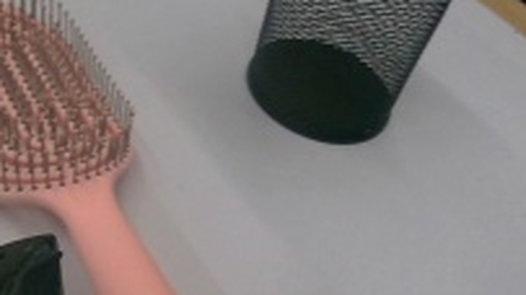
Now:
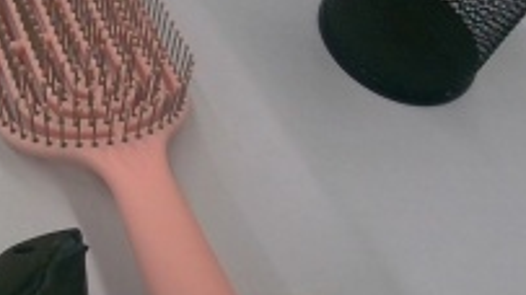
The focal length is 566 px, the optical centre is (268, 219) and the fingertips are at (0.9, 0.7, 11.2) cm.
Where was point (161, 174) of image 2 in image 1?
[111, 210]
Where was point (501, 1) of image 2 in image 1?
[397, 49]
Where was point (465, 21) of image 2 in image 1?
[371, 69]
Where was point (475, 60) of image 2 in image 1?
[386, 102]
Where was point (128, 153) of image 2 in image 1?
[79, 193]
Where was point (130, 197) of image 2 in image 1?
[83, 231]
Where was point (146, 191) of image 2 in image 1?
[98, 224]
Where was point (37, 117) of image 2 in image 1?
out of view
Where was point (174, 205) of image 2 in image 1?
[123, 232]
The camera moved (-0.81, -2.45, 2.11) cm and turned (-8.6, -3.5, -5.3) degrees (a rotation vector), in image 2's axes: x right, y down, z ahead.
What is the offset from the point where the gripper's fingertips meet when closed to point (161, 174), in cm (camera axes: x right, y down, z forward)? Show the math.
In image 1: (111, 210)
Lens distortion: small
Without the rotation = (111, 210) rotated by (8.6, 3.5, 5.3) degrees = (151, 112)
Disparity in y = 112 − 174 = -62 px
Pixels from centre = 112 − 219 = -107 px
Depth = (focal length × move down − pixels from centre × move ahead) ÷ disparity = (566 × (-2.45) − (-107) × 2.11) ÷ (-62) = (-1386.7 − (-225.77)) ÷ (-62) = -1160.93 ÷ (-62) = 18.7 cm
Right of the camera = (x − centre x) × depth ÷ focal length = (161 − 268) × 18.7 ÷ 566 = -3.5 cm
Down from the camera = (y − centre y) × depth ÷ focal length = (174 − 219) × 18.7 ÷ 566 = -1.5 cm
Offset = (right, down, depth) − fingertips = (-3.5, -1.5, 18.7) − (0.9, 0.7, 11.2) = (-4.4, -2.2, 7.5) cm
Between the fingers? no
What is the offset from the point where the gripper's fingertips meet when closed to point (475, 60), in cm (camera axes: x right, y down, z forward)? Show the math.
In image 1: (386, 102)
Lens distortion: small
Without the rotation = (386, 102) rotated by (8.6, 3.5, 5.3) degrees = (444, 21)
Disparity in y = 21 − 60 = -39 px
Pixels from centre = 21 − 219 = -198 px
Depth = (focal length × move down − pixels from centre × move ahead) ÷ disparity = (566 × (-2.45) − (-198) × 2.11) ÷ (-39) = (-1386.7 − (-417.78)) ÷ (-39) = -968.92 ÷ (-39) = 24.8 cm
Right of the camera = (x − centre x) × depth ÷ focal length = (475 − 268) × 24.8 ÷ 566 = 9.1 cm
Down from the camera = (y − centre y) × depth ÷ focal length = (60 − 219) × 24.8 ÷ 566 = -7.0 cm
Offset = (right, down, depth) − fingertips = (9.1, -7.0, 24.8) − (0.9, 0.7, 11.2) = (8.2, -7.7, 13.6) cm
Between the fingers? no
